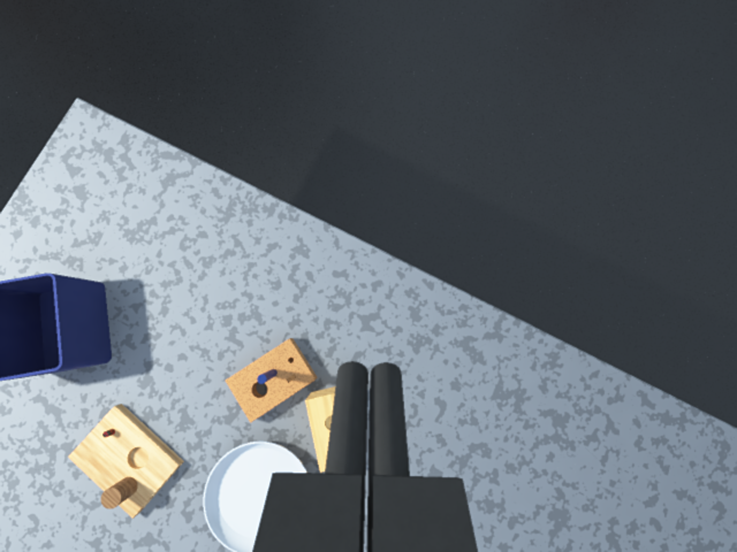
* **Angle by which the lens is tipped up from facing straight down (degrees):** 8
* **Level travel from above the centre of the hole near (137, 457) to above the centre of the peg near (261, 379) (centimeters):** 16.8
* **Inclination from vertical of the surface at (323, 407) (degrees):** 90
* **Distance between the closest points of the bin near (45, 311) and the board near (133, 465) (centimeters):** 4.8
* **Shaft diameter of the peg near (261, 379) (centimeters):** 0.9
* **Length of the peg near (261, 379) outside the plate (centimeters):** 5.0
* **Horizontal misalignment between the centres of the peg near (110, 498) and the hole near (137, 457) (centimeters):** 3.0
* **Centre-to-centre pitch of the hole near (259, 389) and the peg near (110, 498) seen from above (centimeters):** 16.9
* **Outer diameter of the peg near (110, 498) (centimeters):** 2.0
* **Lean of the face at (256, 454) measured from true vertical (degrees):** 89
